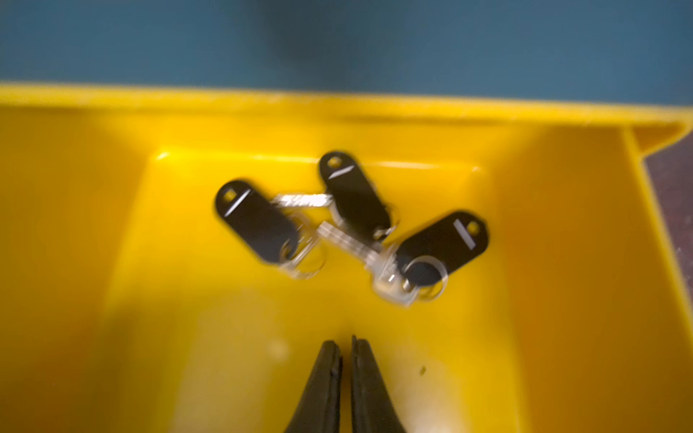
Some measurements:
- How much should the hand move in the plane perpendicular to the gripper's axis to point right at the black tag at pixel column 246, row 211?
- 4.8cm left; 3.7cm up.
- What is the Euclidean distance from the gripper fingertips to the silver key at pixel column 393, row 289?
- 3.2cm.
